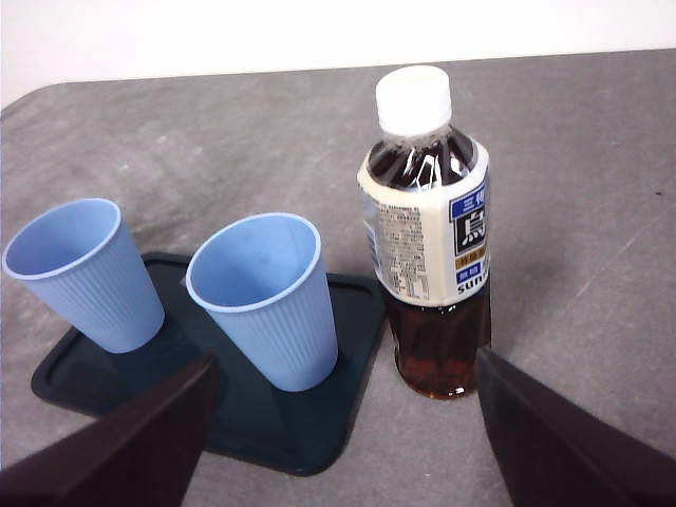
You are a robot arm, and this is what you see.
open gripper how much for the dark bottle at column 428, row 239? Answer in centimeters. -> 5.7 centimeters
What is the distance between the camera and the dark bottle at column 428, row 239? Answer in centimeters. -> 21.3 centimeters
